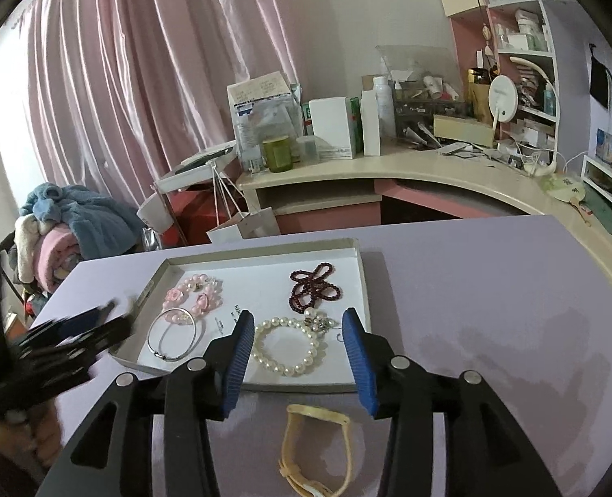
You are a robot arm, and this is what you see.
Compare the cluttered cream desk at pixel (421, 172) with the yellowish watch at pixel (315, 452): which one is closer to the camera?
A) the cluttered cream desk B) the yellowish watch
B
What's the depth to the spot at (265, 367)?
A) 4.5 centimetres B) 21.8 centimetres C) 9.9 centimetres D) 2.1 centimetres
B
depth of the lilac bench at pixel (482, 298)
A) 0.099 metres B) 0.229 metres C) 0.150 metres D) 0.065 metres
B
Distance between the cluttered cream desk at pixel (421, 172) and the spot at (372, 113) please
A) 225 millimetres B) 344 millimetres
A
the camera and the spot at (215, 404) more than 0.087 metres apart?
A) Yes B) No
B
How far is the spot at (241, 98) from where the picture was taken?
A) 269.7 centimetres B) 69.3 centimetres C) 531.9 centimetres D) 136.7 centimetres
B
